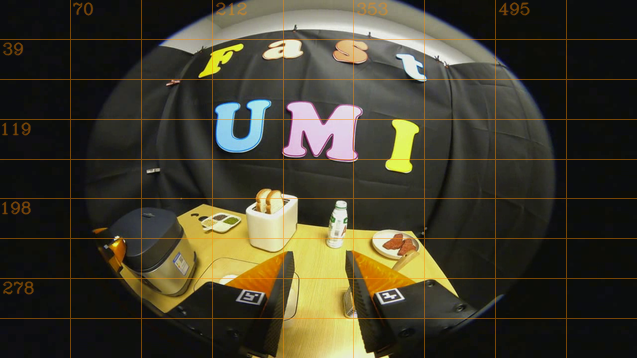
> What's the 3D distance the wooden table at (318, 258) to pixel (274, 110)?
753 millimetres
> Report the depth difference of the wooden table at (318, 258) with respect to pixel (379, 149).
-251 millimetres
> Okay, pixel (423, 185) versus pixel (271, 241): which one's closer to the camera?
pixel (271, 241)
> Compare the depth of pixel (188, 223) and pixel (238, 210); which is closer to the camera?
pixel (188, 223)
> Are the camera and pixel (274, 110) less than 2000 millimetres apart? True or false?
true
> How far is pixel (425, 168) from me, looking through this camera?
750 millimetres
